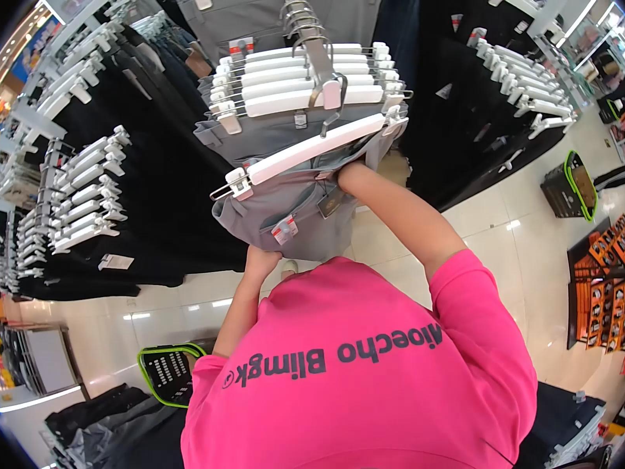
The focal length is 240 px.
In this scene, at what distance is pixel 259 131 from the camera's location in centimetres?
35.5

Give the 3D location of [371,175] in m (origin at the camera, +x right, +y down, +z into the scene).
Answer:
(0.100, -0.099, 0.389)

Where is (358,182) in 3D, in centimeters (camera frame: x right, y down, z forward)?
(7.8, -8.8, 40.0)

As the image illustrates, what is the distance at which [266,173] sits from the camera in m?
0.272

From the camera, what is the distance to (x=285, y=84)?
290 mm

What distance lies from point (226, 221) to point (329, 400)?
239mm

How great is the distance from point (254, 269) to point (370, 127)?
12.61 inches

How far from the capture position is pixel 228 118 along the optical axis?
30.2 cm

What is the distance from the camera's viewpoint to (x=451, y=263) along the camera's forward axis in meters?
0.268

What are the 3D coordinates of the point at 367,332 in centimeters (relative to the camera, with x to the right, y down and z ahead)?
(5.5, 10.0, 22.7)

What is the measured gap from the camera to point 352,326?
0.781ft

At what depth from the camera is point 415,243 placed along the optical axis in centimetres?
32.4

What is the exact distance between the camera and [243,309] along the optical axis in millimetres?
406

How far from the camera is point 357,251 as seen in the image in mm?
1379
